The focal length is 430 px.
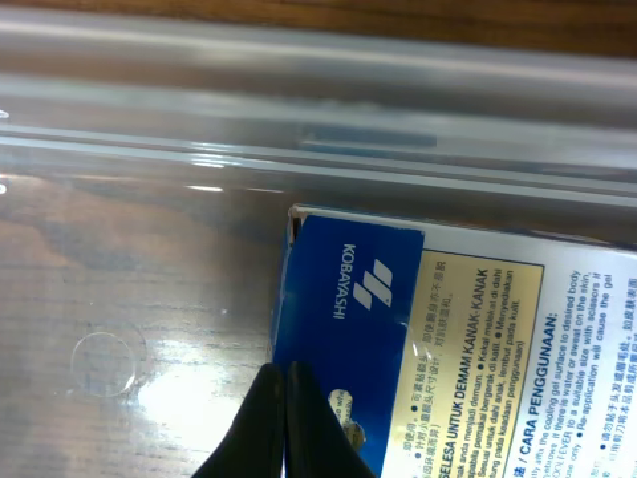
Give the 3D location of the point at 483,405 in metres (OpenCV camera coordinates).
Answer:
(0.039, 0.039, 0.104)

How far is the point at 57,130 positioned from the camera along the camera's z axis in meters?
0.123

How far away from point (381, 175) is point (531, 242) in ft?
0.145

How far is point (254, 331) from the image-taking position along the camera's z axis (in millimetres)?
131

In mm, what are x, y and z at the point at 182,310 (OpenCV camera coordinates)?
(-42, 22, 130)

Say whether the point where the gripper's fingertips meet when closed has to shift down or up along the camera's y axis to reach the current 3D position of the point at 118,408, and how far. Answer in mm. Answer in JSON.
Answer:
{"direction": "down", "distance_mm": 19}

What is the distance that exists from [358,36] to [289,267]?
0.071 metres

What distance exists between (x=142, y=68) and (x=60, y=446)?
122 mm

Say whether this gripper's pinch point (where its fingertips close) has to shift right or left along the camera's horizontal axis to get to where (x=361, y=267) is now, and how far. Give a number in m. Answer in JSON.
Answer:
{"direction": "right", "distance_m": 0.018}

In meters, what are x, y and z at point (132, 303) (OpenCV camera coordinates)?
(-0.058, 0.020, 0.129)

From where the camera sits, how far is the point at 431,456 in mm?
105

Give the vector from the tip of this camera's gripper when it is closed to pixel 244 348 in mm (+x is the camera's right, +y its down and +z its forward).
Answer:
(-15, -1, 37)

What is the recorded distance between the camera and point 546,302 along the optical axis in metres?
0.103

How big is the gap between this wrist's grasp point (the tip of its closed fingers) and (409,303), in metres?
0.035

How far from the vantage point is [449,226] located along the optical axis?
0.102 metres

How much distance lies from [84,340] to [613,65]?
0.579 ft

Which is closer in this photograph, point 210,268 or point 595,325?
point 595,325

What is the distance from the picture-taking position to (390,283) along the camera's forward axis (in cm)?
10.1

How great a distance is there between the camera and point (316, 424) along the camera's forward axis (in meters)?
0.066

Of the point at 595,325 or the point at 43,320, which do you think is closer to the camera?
the point at 595,325

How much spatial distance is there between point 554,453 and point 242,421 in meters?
0.081

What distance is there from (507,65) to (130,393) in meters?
0.150

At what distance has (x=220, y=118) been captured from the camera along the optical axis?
0.125 metres

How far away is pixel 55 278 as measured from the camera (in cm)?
12.7
